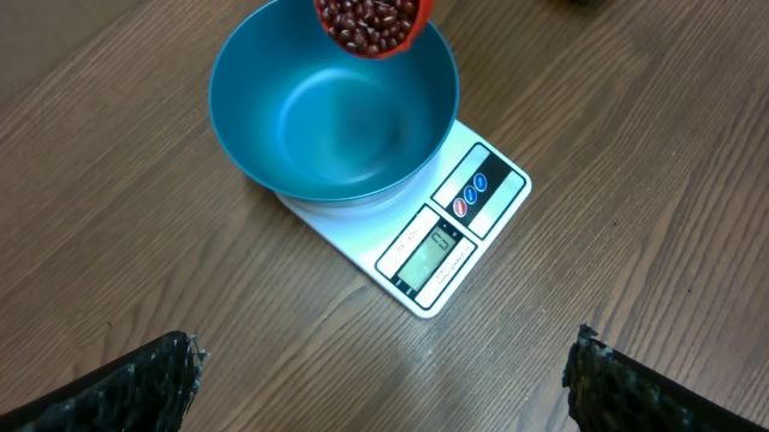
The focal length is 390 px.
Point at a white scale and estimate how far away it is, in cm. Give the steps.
Position in the image: (415, 233)
Endpoints: (352, 260), (466, 127)
Size in pixels = √((466 − 352)² + (260 − 127)²) = 175 px
True size ≈ 15.0 cm
Distance = focal length × true size / size in pixels = 390 × 15.0 / 175 = 33.4 cm
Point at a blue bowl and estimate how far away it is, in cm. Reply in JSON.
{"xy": [332, 120], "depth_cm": 31.9}
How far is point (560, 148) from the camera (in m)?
0.36
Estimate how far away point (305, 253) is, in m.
0.33
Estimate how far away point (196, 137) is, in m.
0.36
